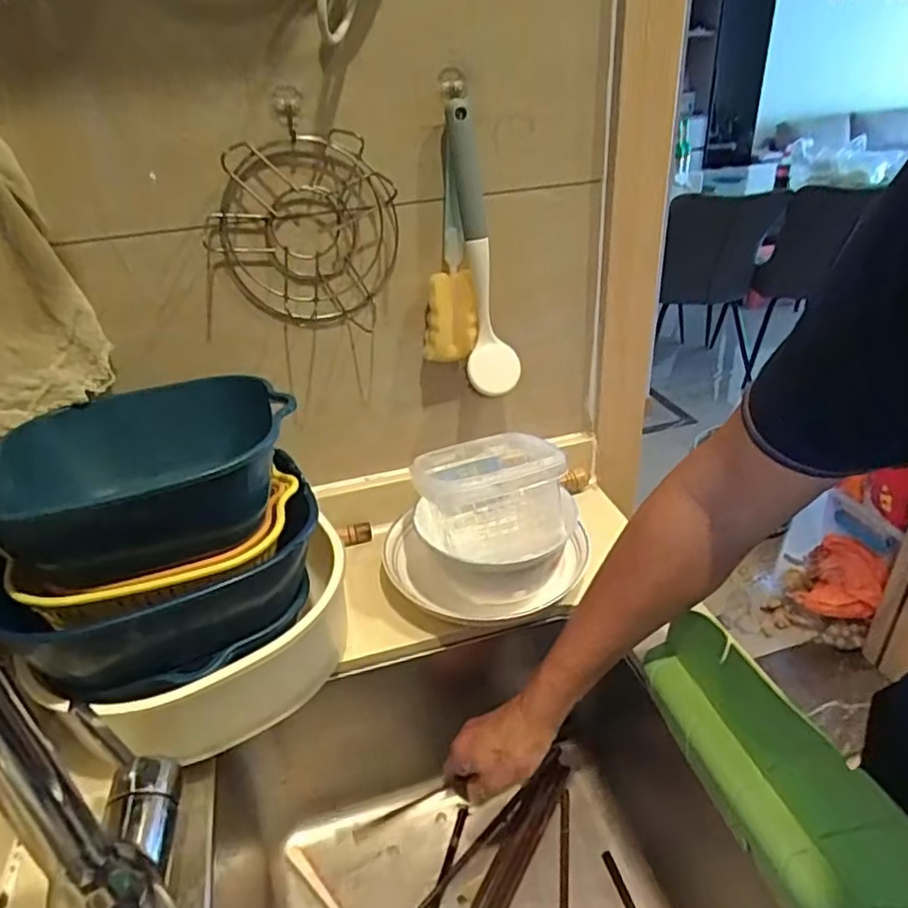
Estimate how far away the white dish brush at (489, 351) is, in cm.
59.4
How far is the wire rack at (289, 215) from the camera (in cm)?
56.2
